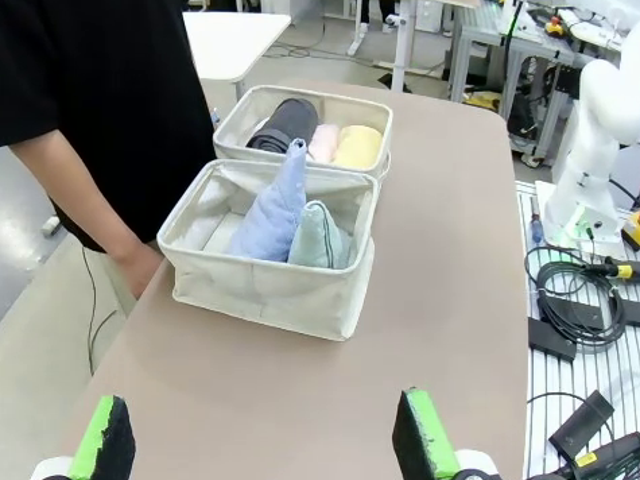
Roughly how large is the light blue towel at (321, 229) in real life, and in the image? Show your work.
Actual size ≈ 7.7 cm
Edges: (317, 266), (325, 205)
Apparent size = √((325 - 317)² + (266 - 205)²) = 62 px
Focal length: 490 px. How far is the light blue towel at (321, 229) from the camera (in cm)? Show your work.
Depth = focal length × actual size / apparent size = 490 × 7.7 / 62 = 60.9 cm
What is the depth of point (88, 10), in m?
0.589
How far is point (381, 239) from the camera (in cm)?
80.7
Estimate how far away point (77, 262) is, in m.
2.080
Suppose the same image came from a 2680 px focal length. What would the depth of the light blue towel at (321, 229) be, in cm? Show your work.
Depth = focal length × actual size / apparent size = 2680 × 7.7 / 62 = 332.8 cm
